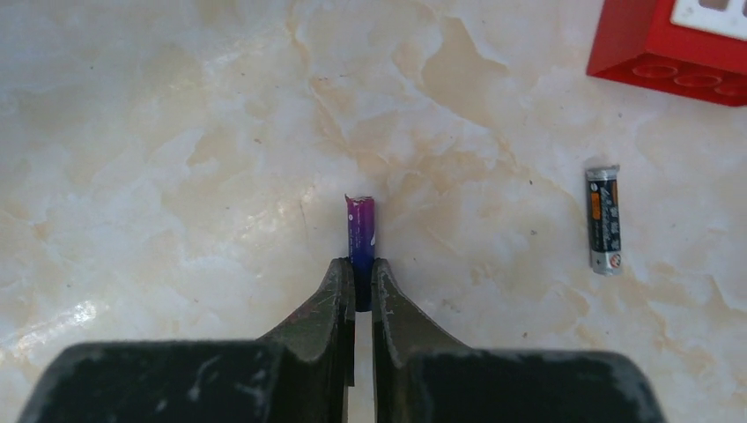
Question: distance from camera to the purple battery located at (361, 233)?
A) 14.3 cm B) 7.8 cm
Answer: A

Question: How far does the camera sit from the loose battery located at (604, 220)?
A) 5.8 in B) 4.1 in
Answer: A

